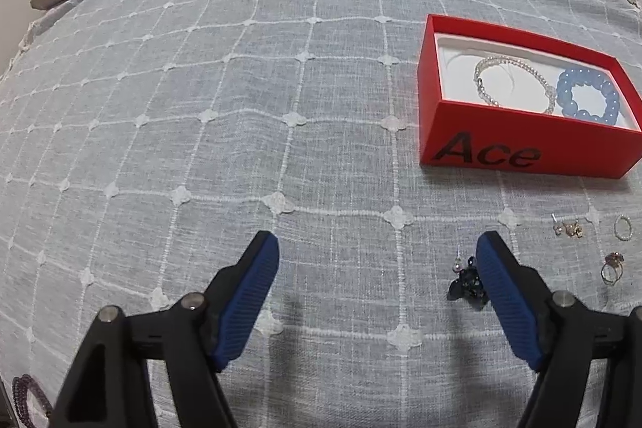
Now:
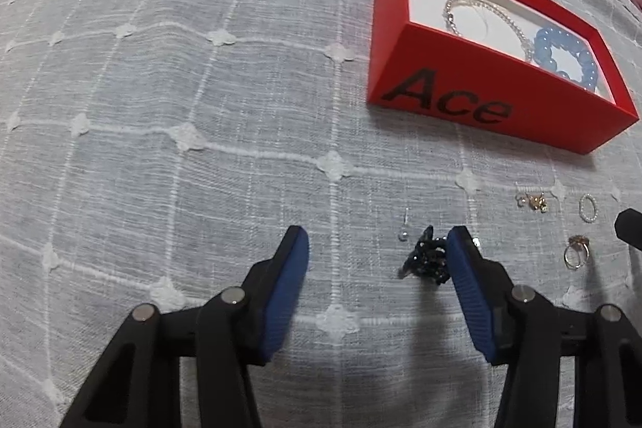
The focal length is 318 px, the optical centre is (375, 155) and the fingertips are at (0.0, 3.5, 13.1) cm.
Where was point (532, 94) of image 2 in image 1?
[557, 138]
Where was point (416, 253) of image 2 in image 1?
[466, 281]
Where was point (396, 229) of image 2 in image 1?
[450, 263]
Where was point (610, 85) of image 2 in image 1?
[633, 111]
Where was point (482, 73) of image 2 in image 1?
[509, 129]
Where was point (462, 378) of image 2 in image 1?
[509, 384]
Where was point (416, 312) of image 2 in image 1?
[468, 329]
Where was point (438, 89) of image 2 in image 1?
[475, 146]
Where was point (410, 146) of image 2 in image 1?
[459, 195]
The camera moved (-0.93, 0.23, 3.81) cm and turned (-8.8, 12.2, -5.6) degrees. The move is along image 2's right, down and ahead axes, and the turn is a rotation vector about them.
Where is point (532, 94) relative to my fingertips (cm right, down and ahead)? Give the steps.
In image 1: (557, 138)
Lens distortion: too large to triangulate
Depth ≈ 15.1 cm
Right of the camera ≈ 8.3 cm
Down from the camera ≈ -3.2 cm
Offset = (right, down, depth) - fingertips = (8.3, -3.2, 15.1) - (0.0, 3.5, 13.1) = (8.3, -6.7, 2.0) cm
Between the fingers? no
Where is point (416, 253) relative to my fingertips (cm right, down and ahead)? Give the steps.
In image 1: (466, 281)
Lens distortion: too large to triangulate
Depth ≈ 13.2 cm
Right of the camera ≈ 1.8 cm
Down from the camera ≈ 4.3 cm
Offset = (right, down, depth) - fingertips = (1.8, 4.3, 13.2) - (0.0, 3.5, 13.1) = (1.8, 0.8, 0.1) cm
Between the fingers? yes
